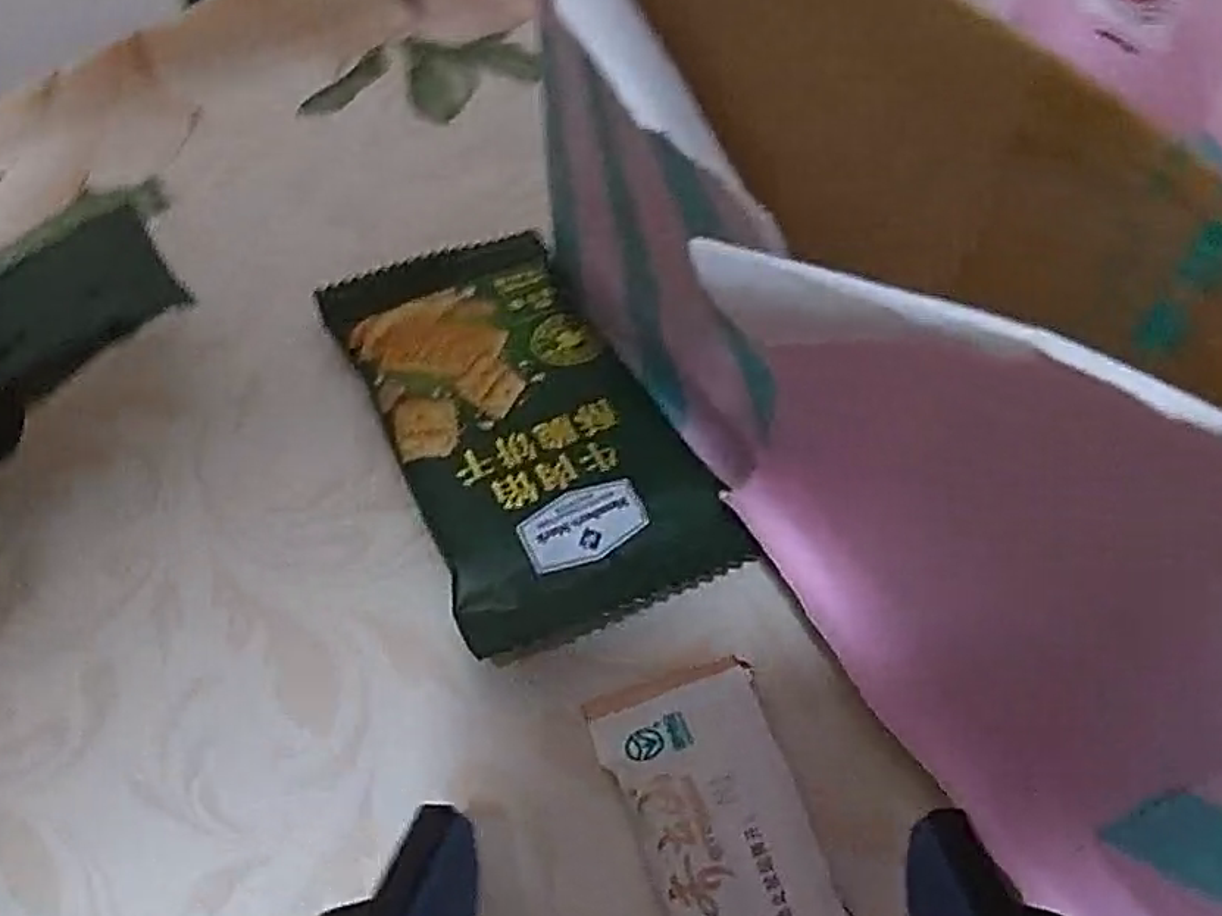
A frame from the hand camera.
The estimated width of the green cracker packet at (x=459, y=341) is 4.5 cm.
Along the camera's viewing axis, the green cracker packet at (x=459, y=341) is 16.7 cm out.
